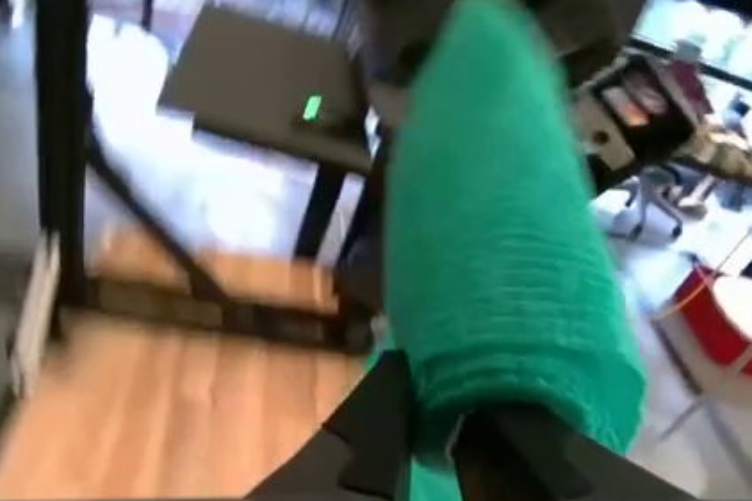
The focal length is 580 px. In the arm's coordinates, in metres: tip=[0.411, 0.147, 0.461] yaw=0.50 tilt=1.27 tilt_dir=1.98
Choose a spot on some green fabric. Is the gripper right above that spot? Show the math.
Green fabric: at (505, 311)
Spot straight below the gripper: (434, 376)
Offset right in the picture ≈ 0.003 m
Offset up in the picture ≈ -0.005 m (measured in the arm's xy plane; from this camera angle, the point appears above the landing spot)
Picture right, in the arm's axes = (cos(yaw), sin(yaw)) = (cos(0.50), sin(0.50)) = (0.878, 0.479)
Picture up, in the arm's axes = (-sin(yaw), cos(yaw)) = (-0.479, 0.878)
Move = offset right × picture right + offset up × picture up = 0.003 × (0.878, 0.479) + (-0.005) × (-0.479, 0.878) = (0.005, -0.003) m
Target = tip + move = (0.411, 0.147) + (0.005, -0.003) = (0.416, 0.144) m
Length of the move = √(0.005² + (-0.003)²) = 0.006 m
Lined up (within 0.02 m)? 0.006 < 0.02, so yes
